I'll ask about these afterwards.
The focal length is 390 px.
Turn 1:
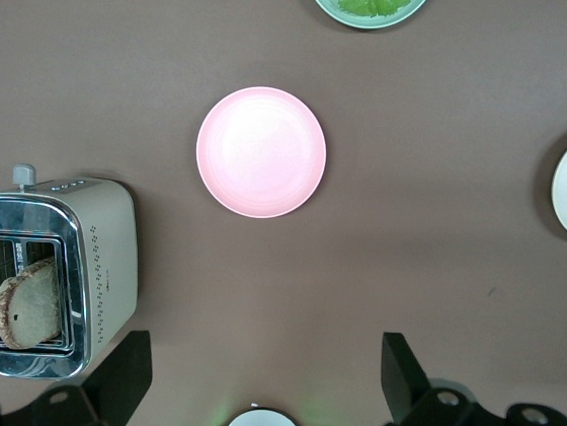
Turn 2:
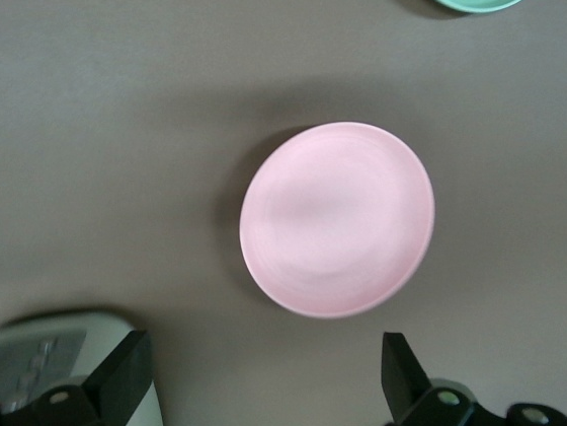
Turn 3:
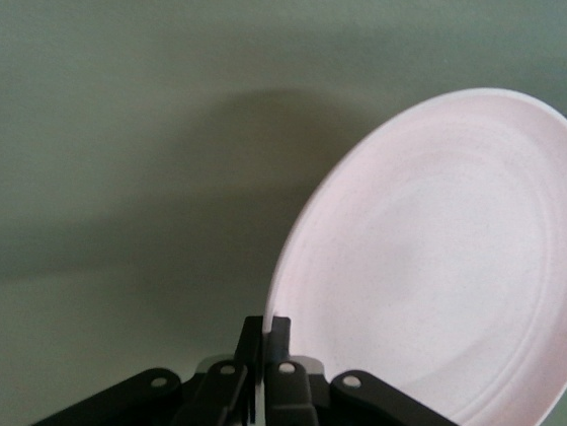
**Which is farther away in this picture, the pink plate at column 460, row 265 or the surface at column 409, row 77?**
surface at column 409, row 77

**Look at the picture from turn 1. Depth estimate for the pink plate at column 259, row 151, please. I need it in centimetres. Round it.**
62

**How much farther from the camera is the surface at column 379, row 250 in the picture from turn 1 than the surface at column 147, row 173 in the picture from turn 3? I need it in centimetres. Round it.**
41

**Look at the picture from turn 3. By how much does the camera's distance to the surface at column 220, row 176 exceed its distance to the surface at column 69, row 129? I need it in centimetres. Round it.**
3

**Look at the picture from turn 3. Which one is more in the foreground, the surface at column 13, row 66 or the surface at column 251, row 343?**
surface at column 251, row 343

